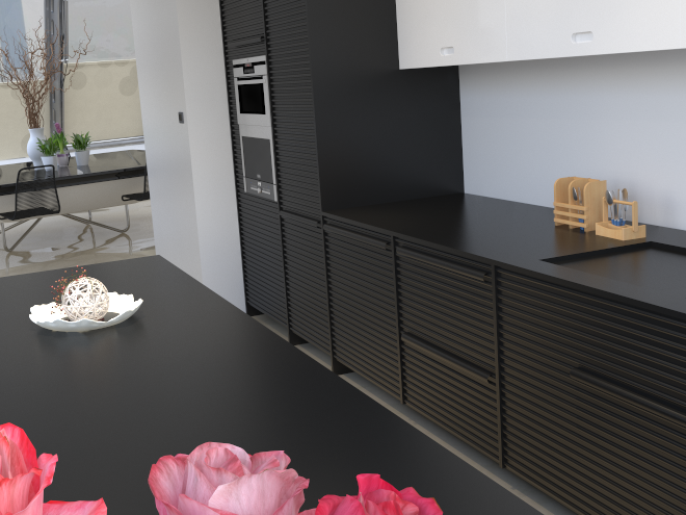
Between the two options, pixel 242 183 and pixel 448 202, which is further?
pixel 242 183

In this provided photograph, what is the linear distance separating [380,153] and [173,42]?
1.85m

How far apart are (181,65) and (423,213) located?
7.00 ft

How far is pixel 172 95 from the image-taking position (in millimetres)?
5959

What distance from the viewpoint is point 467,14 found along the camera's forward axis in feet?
13.2

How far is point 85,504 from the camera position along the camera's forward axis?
27cm

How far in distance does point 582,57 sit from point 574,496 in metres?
1.84

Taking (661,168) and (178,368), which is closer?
(178,368)

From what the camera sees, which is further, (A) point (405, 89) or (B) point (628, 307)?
(A) point (405, 89)

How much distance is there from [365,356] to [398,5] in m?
1.72

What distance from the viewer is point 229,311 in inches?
108

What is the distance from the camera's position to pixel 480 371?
3410 millimetres

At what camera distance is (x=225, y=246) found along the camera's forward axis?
19.3ft

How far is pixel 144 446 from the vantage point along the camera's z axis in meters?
1.76

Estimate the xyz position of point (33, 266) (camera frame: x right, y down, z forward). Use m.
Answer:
(-2.82, 0.09, 8.22)

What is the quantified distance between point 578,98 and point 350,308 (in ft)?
4.61

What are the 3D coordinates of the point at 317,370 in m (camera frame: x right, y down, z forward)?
(-0.06, 0.26, 2.16)

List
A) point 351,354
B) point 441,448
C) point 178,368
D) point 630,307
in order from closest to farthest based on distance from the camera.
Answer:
point 441,448
point 178,368
point 630,307
point 351,354

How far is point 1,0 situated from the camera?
439 inches

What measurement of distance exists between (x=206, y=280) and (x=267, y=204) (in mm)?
812

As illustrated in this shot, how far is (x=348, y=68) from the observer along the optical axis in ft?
14.9

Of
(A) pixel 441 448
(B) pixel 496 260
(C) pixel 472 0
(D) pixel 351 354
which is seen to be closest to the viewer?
(A) pixel 441 448

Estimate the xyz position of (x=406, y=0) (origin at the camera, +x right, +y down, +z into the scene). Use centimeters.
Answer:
(31, -124, 447)
